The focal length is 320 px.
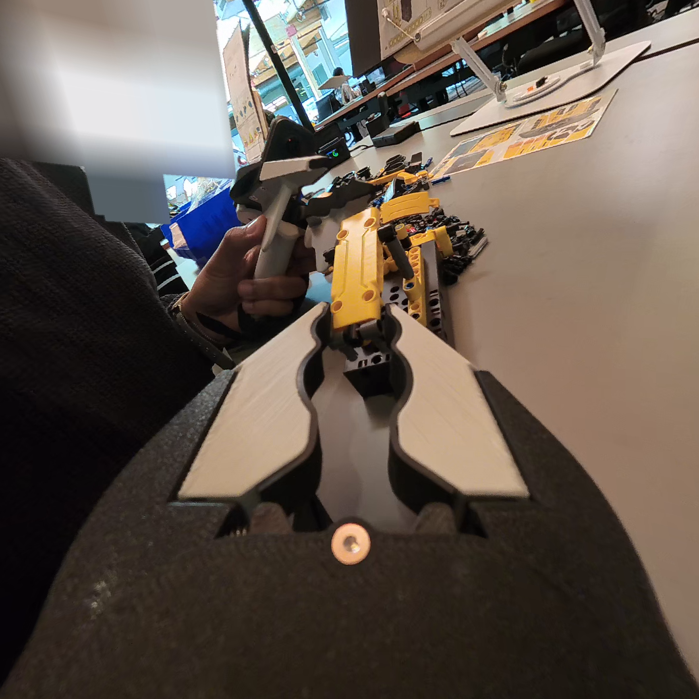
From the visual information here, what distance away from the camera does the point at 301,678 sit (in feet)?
0.14

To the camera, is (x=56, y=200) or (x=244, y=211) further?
(x=244, y=211)

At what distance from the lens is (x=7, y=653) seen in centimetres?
14.1

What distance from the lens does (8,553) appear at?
0.14m

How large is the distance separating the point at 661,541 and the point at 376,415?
11.3 cm

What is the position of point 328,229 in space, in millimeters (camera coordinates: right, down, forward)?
(-15, -93, 247)

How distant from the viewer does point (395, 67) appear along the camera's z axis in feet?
9.81

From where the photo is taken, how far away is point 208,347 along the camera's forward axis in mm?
294

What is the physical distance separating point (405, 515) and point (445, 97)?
299.3 cm

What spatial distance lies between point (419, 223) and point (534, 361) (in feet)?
0.70

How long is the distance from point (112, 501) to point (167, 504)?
0.035ft

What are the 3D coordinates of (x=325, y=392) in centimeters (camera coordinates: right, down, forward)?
(-1.5, 2.7, 21.0)

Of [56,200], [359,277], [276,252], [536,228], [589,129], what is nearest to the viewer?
[359,277]

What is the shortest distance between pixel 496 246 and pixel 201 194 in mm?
667

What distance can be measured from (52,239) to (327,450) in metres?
0.19

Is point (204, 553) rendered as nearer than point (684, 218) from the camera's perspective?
Yes

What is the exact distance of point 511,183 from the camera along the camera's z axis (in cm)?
29.9

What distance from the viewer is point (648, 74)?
327 millimetres

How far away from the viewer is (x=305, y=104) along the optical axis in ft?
14.74

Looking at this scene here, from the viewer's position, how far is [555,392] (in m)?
0.14

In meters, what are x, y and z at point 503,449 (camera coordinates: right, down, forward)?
(0.035, 0.022, 0.072)

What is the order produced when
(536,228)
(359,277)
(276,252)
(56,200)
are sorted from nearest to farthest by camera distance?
(359,277), (56,200), (536,228), (276,252)

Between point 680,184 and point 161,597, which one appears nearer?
point 161,597
